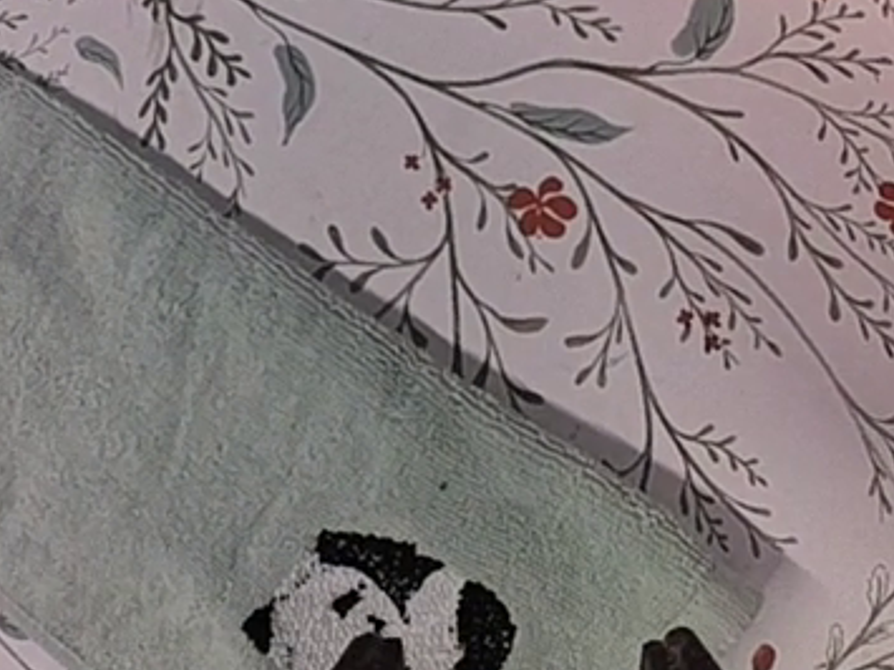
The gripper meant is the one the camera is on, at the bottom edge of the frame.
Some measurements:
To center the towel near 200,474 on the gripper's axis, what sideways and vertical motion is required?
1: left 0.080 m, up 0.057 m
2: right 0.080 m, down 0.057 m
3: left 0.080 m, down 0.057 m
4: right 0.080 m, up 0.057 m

3

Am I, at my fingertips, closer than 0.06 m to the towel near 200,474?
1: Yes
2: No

2

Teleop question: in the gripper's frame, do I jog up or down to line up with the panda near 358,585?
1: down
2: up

1

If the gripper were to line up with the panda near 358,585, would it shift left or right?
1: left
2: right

1

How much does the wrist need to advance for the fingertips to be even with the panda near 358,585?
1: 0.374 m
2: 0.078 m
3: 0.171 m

2

